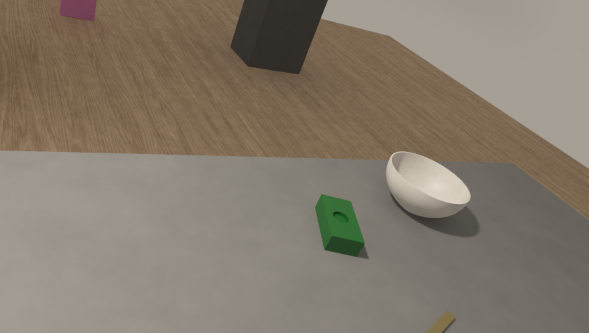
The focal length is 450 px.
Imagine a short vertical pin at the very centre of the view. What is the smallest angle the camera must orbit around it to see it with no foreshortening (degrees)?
29 degrees
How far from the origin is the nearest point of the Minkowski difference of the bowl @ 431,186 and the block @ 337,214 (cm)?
8.0 centimetres
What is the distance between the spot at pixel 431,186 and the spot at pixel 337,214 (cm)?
21.8 centimetres
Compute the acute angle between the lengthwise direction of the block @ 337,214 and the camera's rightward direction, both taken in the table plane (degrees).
84 degrees
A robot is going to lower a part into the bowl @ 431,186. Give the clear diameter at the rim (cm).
11.7 centimetres
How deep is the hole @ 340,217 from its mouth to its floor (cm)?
0.4 centimetres
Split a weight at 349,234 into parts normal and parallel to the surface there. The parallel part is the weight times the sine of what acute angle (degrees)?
0 degrees
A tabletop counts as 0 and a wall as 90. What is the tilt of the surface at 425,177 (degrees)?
57 degrees
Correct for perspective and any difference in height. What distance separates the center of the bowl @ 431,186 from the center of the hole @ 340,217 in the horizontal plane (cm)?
17.6 centimetres
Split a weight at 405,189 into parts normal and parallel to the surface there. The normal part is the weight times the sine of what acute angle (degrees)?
9 degrees
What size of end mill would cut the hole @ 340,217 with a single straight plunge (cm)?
2.0 centimetres
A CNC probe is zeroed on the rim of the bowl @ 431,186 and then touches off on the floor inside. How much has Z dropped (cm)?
5.0 centimetres
